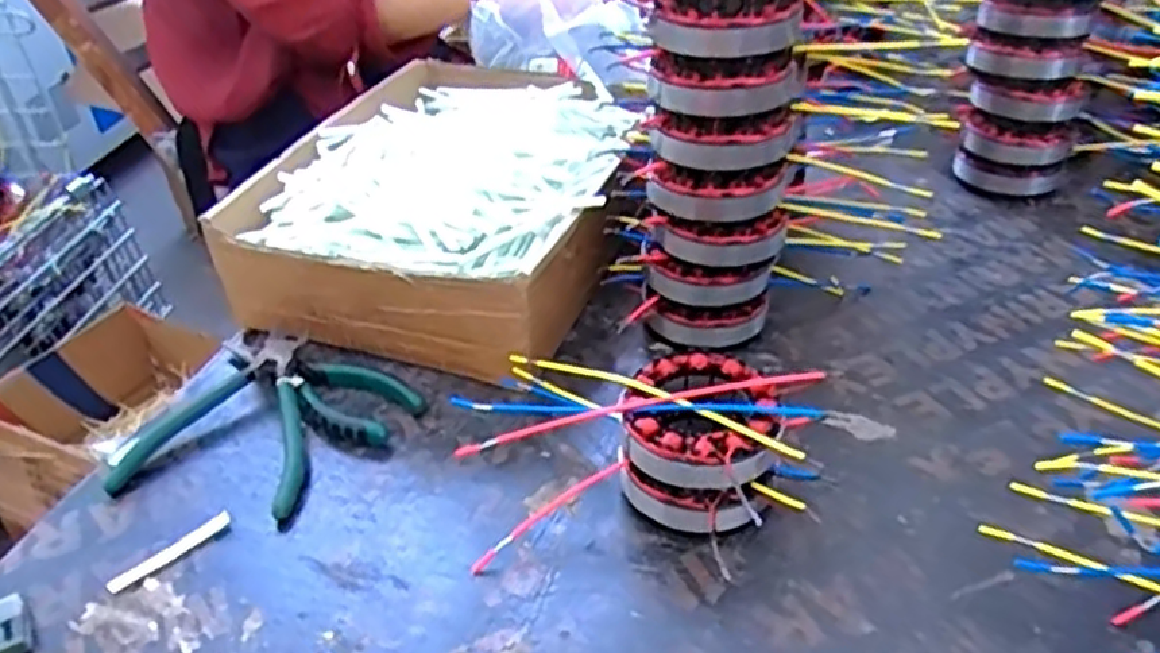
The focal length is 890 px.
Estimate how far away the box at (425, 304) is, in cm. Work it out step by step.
Edges: (199, 220), (605, 220)
Actual size ≈ 31.7 cm
Size in the image = 605 - 199 = 406 px
Distance = focal length * actual size / size in the image = 890 * 31.7 / 406 = 69.5 cm
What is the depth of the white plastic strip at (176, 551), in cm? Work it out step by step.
Edges: (108, 591), (230, 516)
Actual size ≈ 7.8 cm
Size in the image = sqrt((230 - 108)^2 + (591 - 516)^2) = 143 px
Distance = focal length * actual size / size in the image = 890 * 7.8 / 143 = 48.5 cm
